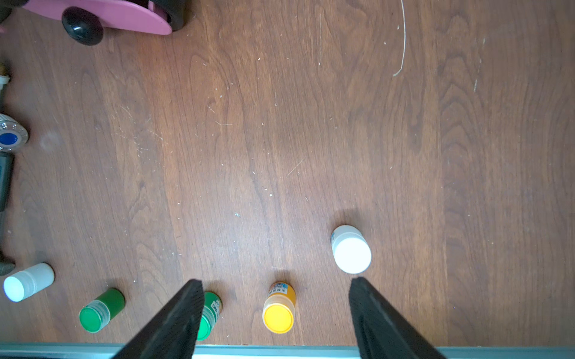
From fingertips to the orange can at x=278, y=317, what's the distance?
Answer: Distance is 0.139 metres.
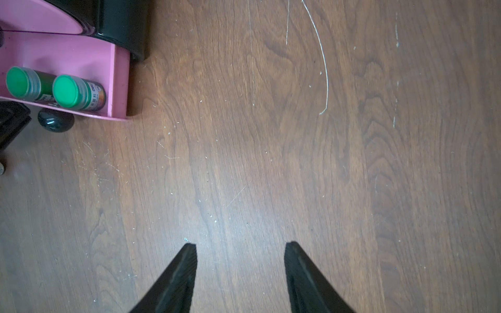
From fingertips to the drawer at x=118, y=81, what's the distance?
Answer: Distance is 0.216 metres.
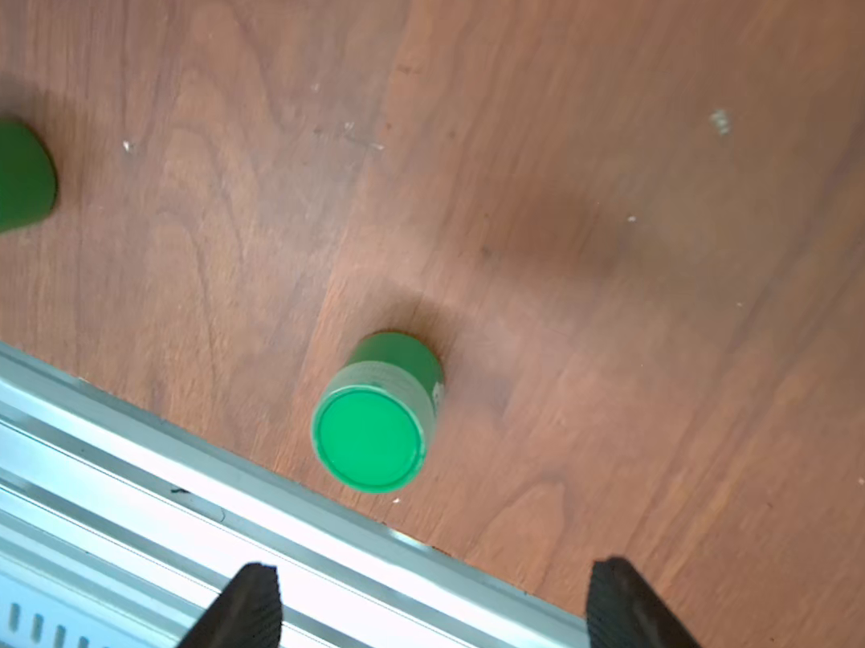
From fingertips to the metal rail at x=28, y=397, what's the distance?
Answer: Distance is 0.189 metres.
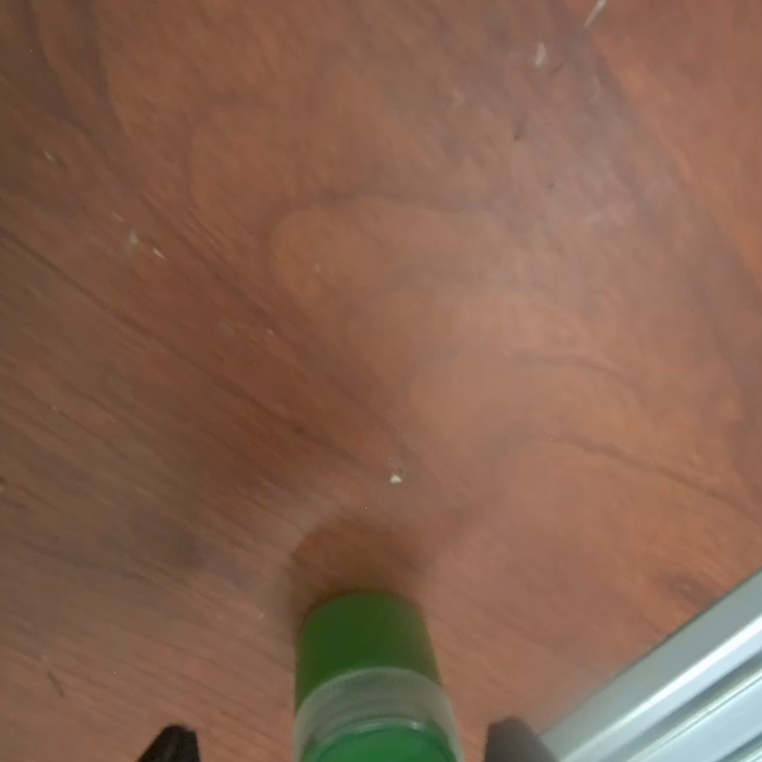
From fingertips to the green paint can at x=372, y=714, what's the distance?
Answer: Distance is 0.007 metres.
